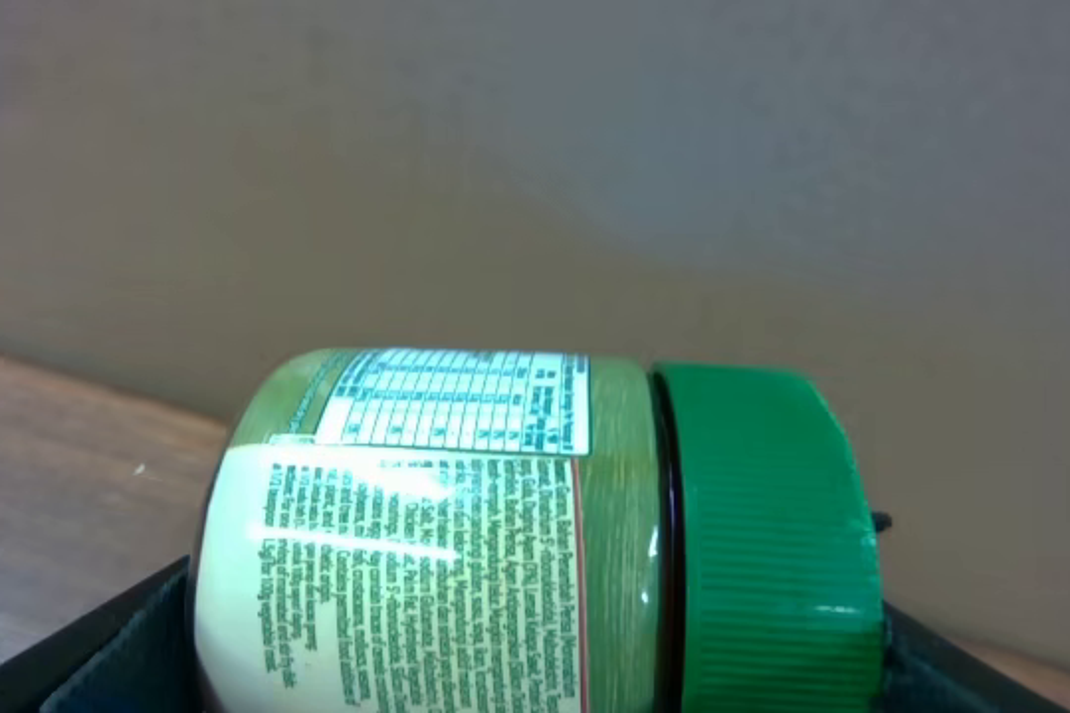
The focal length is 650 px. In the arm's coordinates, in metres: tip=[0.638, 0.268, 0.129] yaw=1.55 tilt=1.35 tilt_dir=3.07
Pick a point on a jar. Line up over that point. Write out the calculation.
Jar: at (522, 531)
Going straight down, the gripper lands at: (503, 590)
Offset right in the picture ≈ -0.004 m
Offset up in the picture ≈ -0.010 m (measured in the arm's xy plane; from this camera angle, the point appears above the landing spot)
Picture right, in the arm's axes = (cos(yaw), sin(yaw)) = (cos(1.55), sin(1.55)) = (0.021, 1.000)
Picture up, in the arm's axes = (-sin(yaw), cos(yaw)) = (-1.000, 0.021)
Move = offset right × picture right + offset up × picture up = -0.004 × (0.021, 1.000) + (-0.010) × (-1.000, 0.021) = (0.010, -0.004) m
Target = tip + move = (0.638, 0.268) + (0.010, -0.004) = (0.648, 0.264) m
Length of the move = √(0.010² + (-0.004)²) = 0.011 m
Already lined up (within 0.02 m)? 0.011 < 0.02, so yes
